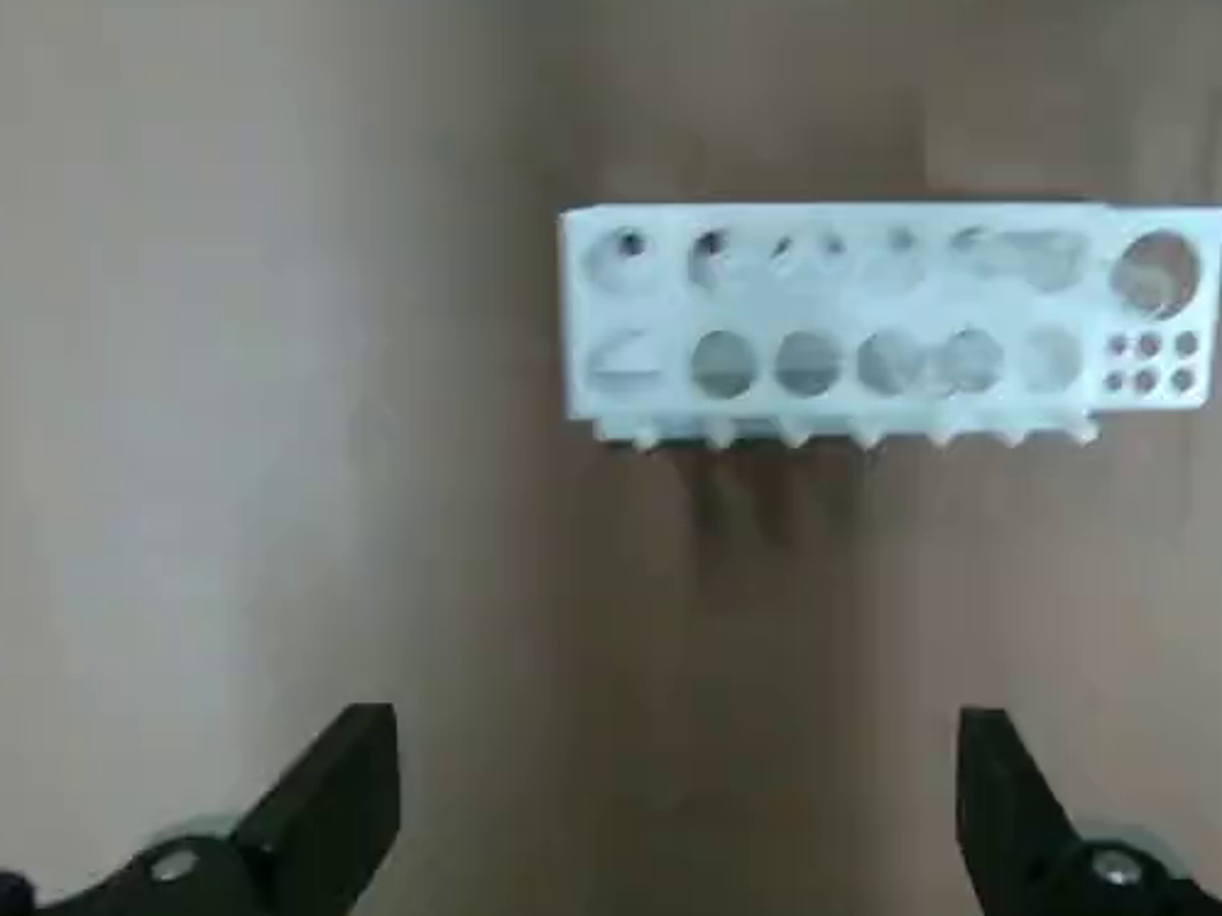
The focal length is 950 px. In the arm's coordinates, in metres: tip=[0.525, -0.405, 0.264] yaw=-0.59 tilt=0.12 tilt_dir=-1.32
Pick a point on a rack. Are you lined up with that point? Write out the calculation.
Rack: at (892, 314)
Where the gripper would land: (669, 405)
Gap right in the picture ≈ 0.074 m
Gap up in the picture ≈ 0.048 m
Picture right, in the arm's axes = (cos(yaw), sin(yaw)) = (cos(-0.59), sin(-0.59)) = (0.831, -0.556)
Picture up, in the arm's axes = (-sin(yaw), cos(yaw)) = (0.556, 0.831)
Move = gap right × picture right + gap up × picture up = 0.074 × (0.831, -0.556) + 0.048 × (0.556, 0.831) = (0.088, -0.001) m
New position = tip + move = (0.525, -0.405) + (0.088, -0.001) = (0.613, -0.406) m
Length of the move = √(0.088² + (-0.001)²) = 0.088 m
Lined up (within 0.02 m)? 0.088 ≥ 0.02, so no
